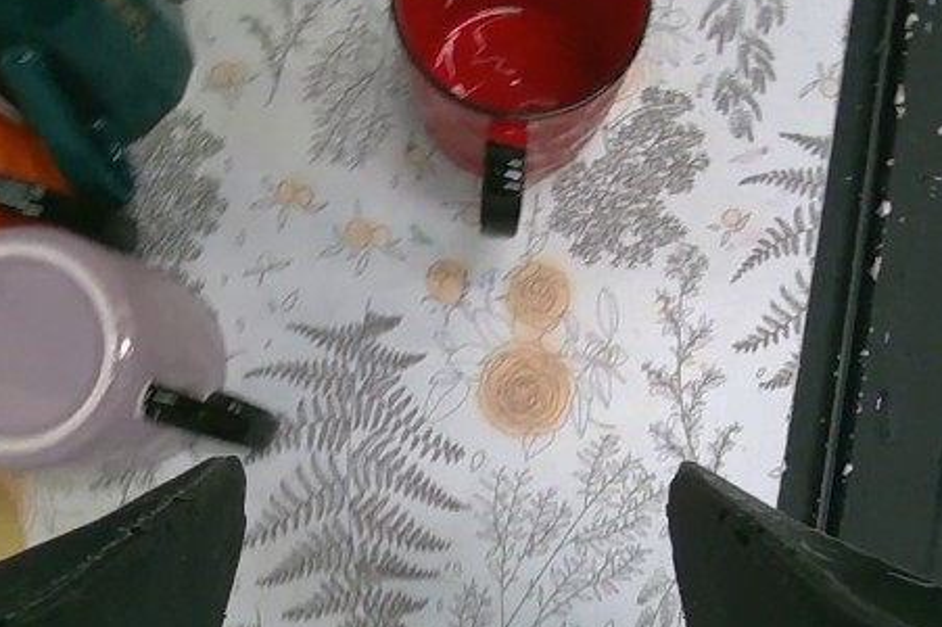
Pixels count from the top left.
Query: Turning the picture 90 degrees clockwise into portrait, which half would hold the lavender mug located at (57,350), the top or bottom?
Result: top
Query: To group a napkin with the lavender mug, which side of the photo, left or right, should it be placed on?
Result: left
